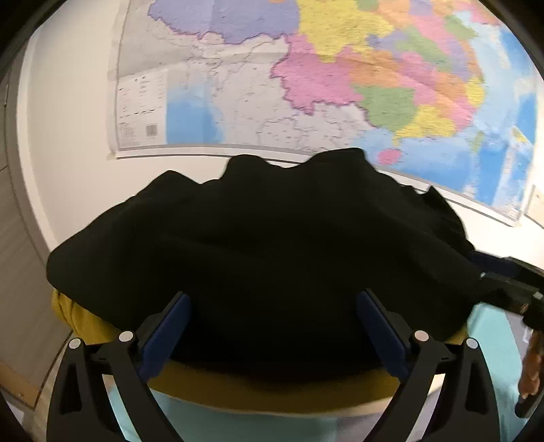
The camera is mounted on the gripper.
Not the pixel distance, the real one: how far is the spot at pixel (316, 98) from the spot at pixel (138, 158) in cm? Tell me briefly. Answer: Somewhere around 31.9 cm.
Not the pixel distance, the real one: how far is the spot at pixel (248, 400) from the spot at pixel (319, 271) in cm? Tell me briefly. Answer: Somewhere around 9.1 cm.
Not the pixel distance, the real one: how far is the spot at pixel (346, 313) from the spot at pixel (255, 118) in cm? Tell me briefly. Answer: Somewhere around 25.7 cm.
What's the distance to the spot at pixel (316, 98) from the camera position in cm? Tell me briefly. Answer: It's roughly 22.7 cm from the lens.
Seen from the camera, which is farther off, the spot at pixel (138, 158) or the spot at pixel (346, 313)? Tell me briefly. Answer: The spot at pixel (138, 158) is farther.
